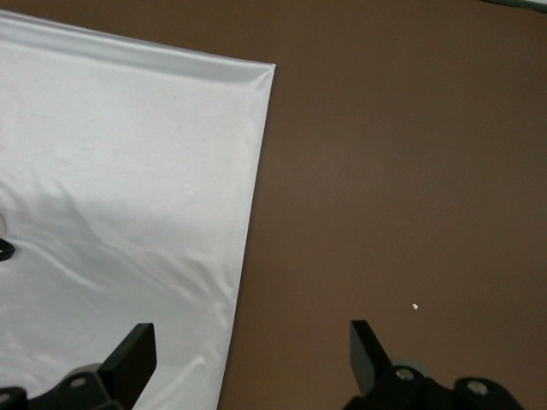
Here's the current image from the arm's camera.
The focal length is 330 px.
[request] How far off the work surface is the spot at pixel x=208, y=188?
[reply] about 0.0 centimetres
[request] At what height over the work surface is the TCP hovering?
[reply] about 38.1 centimetres
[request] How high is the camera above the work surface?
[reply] about 54.2 centimetres
